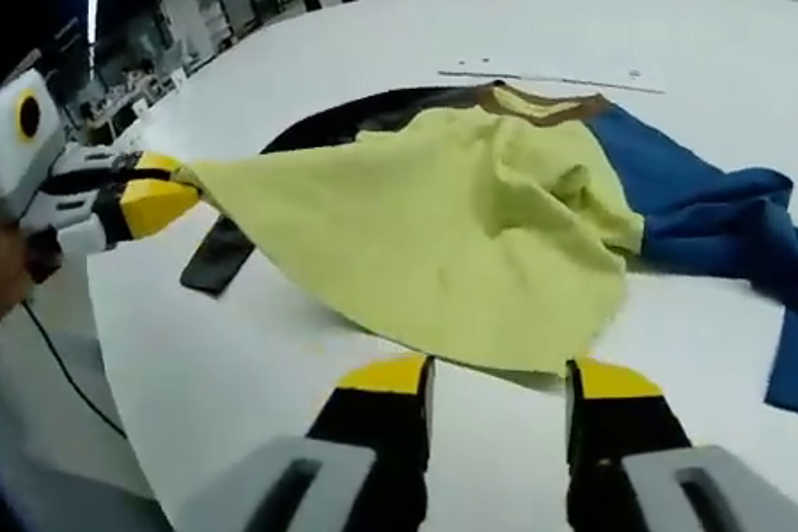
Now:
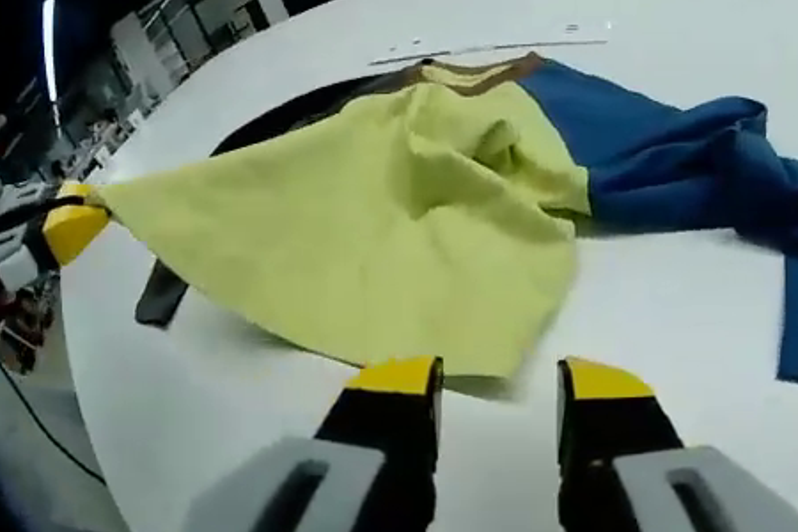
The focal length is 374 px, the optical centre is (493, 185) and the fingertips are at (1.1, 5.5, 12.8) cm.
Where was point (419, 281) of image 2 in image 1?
[493, 291]
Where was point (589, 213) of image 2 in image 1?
[639, 253]
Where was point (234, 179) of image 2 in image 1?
[327, 178]
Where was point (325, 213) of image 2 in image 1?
[410, 220]
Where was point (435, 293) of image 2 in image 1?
[507, 303]
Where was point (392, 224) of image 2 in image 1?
[471, 238]
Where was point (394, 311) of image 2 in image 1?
[469, 314]
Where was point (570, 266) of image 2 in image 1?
[620, 294]
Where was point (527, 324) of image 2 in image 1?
[582, 337]
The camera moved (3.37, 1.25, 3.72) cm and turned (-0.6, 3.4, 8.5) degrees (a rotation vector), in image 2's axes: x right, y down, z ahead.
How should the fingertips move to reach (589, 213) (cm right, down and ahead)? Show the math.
In image 1: (639, 253)
Lens distortion: too large to triangulate
Depth by eye ≈ 18.2 cm
Right of the camera = (x − centre x) × depth / focal length = (589 − 493) × 18.2 / 374 = 4.7 cm
Down from the camera = (y − centre y) × depth / focal length = (213 − 185) × 18.2 / 374 = 1.4 cm
From the fingertips = (right, down, depth) − fingertips = (4.7, 1.4, 18.2) − (1.1, 5.5, 12.8) = (3.6, -4.1, 5.4) cm
Between the fingers? no
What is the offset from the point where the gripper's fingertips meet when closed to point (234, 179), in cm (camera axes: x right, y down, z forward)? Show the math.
In image 1: (327, 178)
Lens distortion: too large to triangulate
Depth by eye ≈ 18.1 cm
Right of the camera ≈ -15.1 cm
Down from the camera ≈ -0.3 cm
From the fingertips = (right, down, depth) − fingertips = (-15.1, -0.3, 18.1) − (1.1, 5.5, 12.8) = (-16.2, -5.8, 5.3) cm
Between the fingers? no
